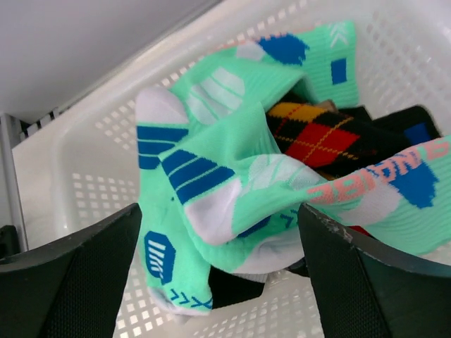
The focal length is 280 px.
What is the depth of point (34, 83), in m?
0.460
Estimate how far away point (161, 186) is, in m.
0.239
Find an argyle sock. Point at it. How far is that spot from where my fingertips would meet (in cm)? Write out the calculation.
Where the fingertips would meet: pixel (218, 208), depth ≈ 14.9 cm
Argyle sock: pixel (335, 144), depth ≈ 18.9 cm
Ahead = object depth - fingertip depth = 18.9 - 14.9 = 4.0 cm
Right of the fingertips ≈ 8.0 cm
Down from the fingertips ≈ -3.9 cm
Total distance = sqrt(ahead^2 + right^2 + down^2) = sqrt(4.0^2 + 8.0^2 + (-3.9)^2) = 9.8 cm
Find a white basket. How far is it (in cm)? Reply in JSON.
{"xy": [403, 44], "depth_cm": 24.1}
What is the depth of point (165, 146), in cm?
23.3
